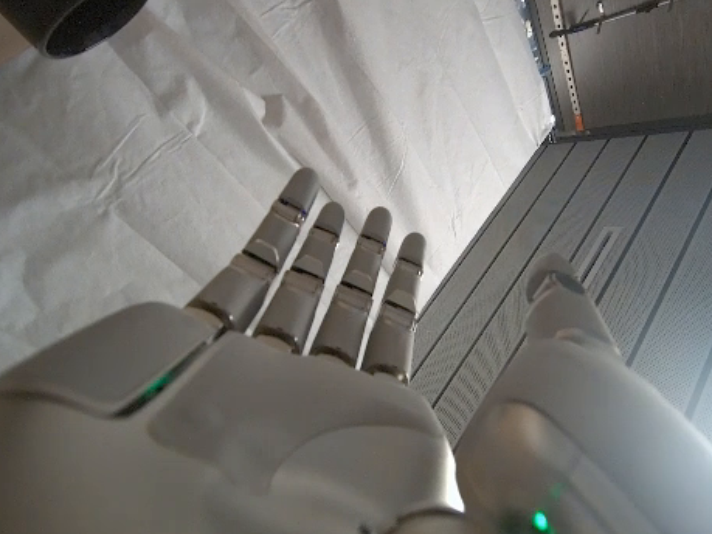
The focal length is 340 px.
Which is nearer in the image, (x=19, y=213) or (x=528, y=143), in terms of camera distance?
(x=19, y=213)

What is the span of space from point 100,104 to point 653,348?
170.4cm

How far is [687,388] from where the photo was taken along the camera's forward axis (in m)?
1.063

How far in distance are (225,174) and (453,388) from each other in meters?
1.307

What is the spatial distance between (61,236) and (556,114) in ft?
8.414

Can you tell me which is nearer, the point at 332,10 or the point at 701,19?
the point at 332,10

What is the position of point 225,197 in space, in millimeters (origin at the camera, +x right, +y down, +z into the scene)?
(-246, -122, 681)

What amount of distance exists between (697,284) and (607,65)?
4.080ft

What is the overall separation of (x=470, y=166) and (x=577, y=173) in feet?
4.775

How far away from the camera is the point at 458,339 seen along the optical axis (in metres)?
1.709

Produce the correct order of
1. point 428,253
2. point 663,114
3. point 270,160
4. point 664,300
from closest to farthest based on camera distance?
point 270,160 < point 428,253 < point 664,300 < point 663,114

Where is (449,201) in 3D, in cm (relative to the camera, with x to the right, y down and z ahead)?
(27.2, -17.5, 97.8)

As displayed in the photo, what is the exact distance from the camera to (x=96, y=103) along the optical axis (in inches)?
22.28

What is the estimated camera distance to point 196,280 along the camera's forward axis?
2.211 feet

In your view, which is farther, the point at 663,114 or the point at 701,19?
the point at 663,114

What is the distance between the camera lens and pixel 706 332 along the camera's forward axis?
1.133 m

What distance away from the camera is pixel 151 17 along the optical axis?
589 millimetres

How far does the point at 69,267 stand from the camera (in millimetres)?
577

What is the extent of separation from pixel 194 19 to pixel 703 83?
2.275m

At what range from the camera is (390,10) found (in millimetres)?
799

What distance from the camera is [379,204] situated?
2.759 feet

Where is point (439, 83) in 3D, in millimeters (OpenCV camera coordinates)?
(224, -446, 899)

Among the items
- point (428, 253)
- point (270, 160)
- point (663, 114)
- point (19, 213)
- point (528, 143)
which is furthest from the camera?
point (663, 114)
